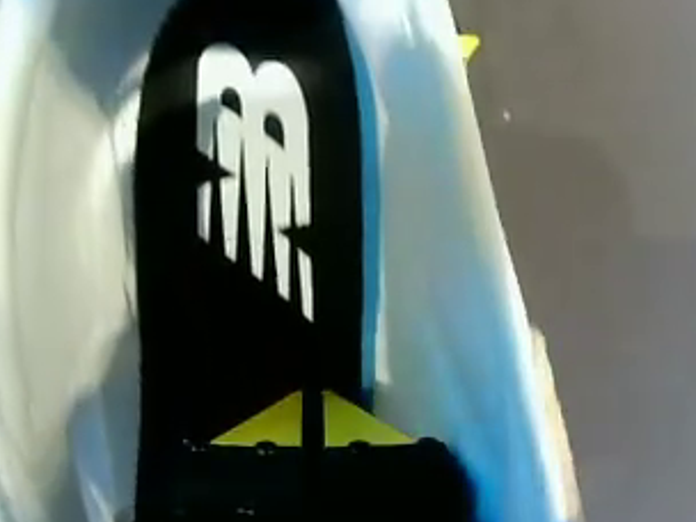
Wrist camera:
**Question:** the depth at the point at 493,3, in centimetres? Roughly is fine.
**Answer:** 15

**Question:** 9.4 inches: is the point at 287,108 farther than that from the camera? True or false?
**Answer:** False.

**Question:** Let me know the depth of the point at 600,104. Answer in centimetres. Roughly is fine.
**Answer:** 16

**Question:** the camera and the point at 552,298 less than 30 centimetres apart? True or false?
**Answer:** True.

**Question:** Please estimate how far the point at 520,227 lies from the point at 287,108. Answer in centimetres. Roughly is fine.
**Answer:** 10

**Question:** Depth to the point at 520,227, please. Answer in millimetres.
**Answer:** 159

